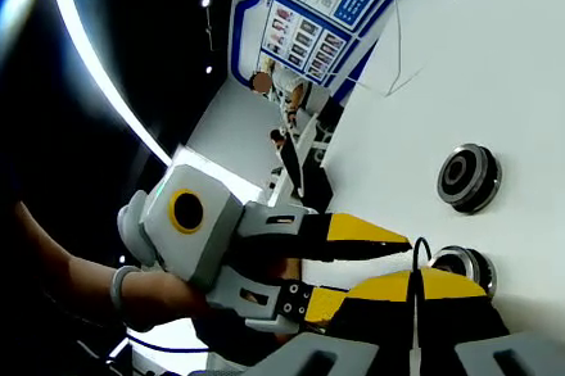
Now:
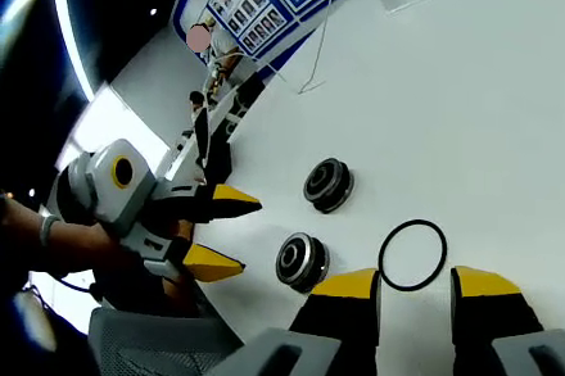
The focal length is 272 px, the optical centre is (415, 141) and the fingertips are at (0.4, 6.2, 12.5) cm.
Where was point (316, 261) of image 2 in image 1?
[482, 278]
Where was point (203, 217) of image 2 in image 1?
[321, 256]
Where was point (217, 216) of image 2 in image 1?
[342, 257]
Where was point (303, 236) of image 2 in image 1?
[456, 250]
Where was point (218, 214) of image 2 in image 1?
[344, 256]
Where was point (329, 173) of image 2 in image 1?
[470, 164]
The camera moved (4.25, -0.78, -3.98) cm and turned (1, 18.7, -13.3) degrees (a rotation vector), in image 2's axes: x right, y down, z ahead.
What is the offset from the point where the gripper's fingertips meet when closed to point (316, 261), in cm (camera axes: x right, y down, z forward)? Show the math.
Same point in image 1: (482, 278)
Lens distortion: too large to triangulate
Depth ≈ 16.1 cm
Right of the camera ≈ -6.6 cm
Down from the camera ≈ 8.0 cm
Offset = (right, down, depth) − fingertips = (-6.6, 8.0, 16.1) − (0.4, 6.2, 12.5) = (-7.0, 1.8, 3.6) cm
Is that point where the fingertips would close? no
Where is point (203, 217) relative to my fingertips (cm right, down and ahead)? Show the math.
Same point in image 1: (321, 256)
Lens distortion: too large to triangulate
Depth ≈ 18.2 cm
Right of the camera ≈ -19.0 cm
Down from the camera ≈ 6.8 cm
Offset = (right, down, depth) − fingertips = (-19.0, 6.8, 18.2) − (0.4, 6.2, 12.5) = (-19.4, 0.6, 5.7) cm
Is that point where the fingertips would close? no
